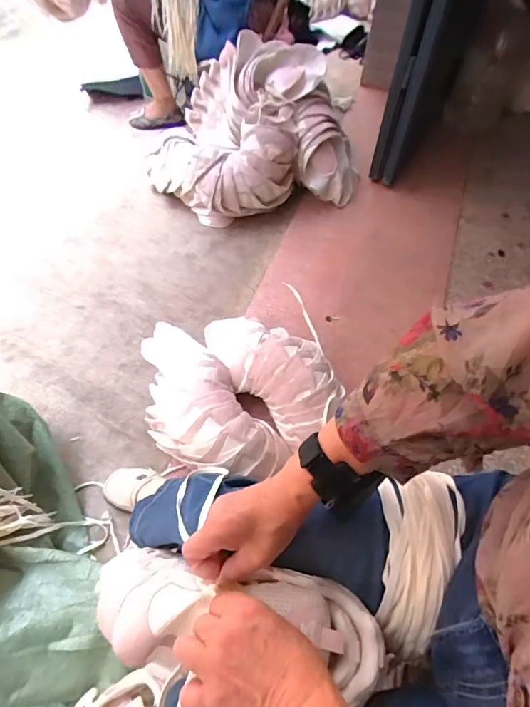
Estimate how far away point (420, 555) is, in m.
0.373
